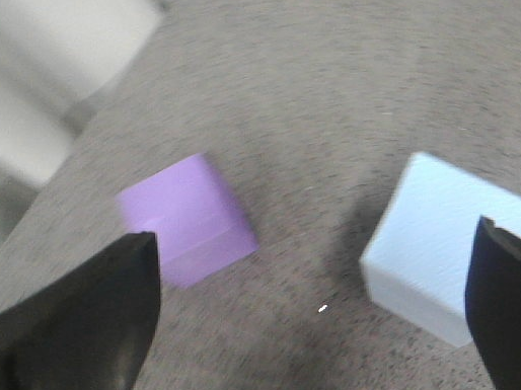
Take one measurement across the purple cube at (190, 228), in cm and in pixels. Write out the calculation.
Real size ≈ 7.7 cm
Endpoints: (160, 172), (213, 271)
Apparent size = √((213 − 160)² + (271 − 172)²) = 112 px
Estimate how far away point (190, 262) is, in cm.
31.1
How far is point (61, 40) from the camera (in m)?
0.39
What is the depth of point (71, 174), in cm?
40.1
